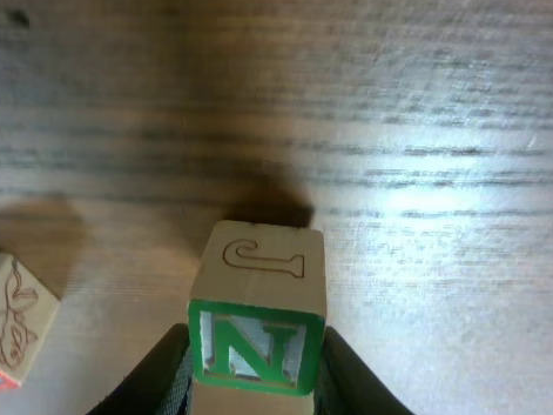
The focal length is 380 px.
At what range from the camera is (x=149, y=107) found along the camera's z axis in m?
0.084

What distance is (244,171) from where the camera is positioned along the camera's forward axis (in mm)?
96

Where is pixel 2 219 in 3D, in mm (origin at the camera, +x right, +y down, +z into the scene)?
(-80, 3, 106)

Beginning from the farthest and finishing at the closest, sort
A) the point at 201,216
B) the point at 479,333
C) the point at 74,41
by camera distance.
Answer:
the point at 479,333
the point at 201,216
the point at 74,41

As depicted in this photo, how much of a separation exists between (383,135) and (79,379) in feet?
0.577

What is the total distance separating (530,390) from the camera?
17.7 centimetres

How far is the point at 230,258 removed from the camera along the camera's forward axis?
0.092 m

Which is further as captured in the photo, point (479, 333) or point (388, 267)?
point (479, 333)

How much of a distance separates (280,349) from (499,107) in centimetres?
7.2

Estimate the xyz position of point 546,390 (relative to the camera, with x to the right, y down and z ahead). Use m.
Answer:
(0.120, 0.082, 0.177)

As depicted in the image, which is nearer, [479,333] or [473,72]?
[473,72]

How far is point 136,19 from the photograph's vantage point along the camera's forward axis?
0.235 feet

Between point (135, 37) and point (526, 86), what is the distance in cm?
8.1

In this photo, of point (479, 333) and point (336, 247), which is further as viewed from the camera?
point (479, 333)

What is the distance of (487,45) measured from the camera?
7.7 cm

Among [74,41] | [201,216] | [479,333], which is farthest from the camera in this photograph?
[479,333]

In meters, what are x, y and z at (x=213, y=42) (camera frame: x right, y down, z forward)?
(-0.013, -0.033, 0.075)

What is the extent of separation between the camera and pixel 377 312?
0.137 metres

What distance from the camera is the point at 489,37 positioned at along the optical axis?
76mm

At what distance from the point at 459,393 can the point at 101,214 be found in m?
0.174

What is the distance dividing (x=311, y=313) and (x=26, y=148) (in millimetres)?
79

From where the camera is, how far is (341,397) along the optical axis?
6.8 cm

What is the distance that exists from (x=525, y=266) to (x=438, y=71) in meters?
0.075
